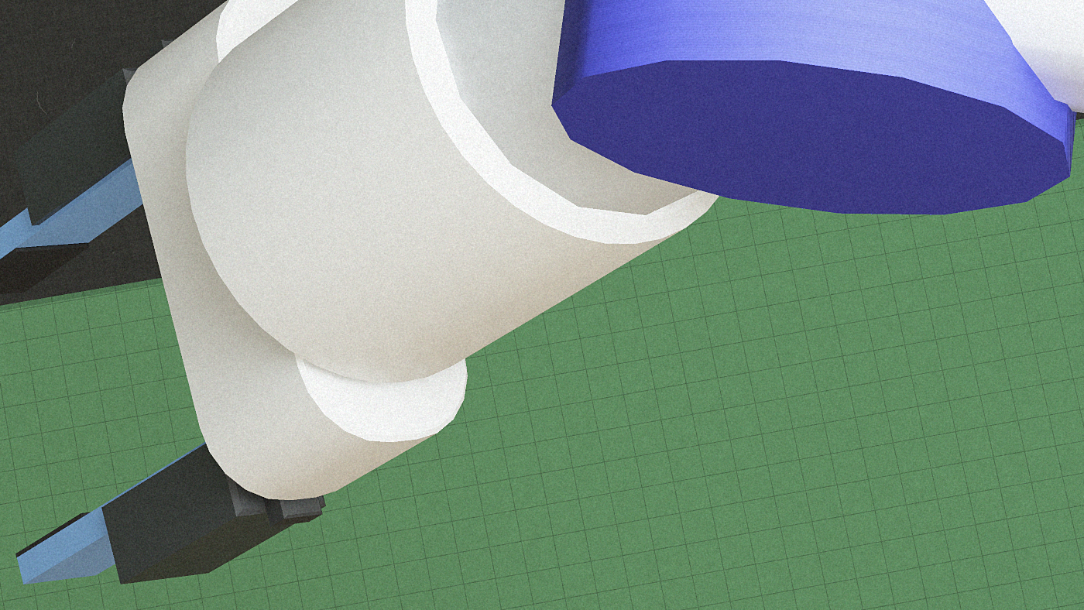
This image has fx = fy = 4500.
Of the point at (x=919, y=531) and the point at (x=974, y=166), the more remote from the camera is the point at (x=919, y=531).
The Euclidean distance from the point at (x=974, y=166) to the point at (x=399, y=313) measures 12.4 cm.
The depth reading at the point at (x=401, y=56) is 74.4 cm.
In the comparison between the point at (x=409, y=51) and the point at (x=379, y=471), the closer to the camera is the point at (x=409, y=51).
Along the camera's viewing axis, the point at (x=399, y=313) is 77.9 cm out.
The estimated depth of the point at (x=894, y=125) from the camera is 68.3 cm.
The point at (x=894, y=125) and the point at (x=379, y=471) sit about 52.5 cm from each other.
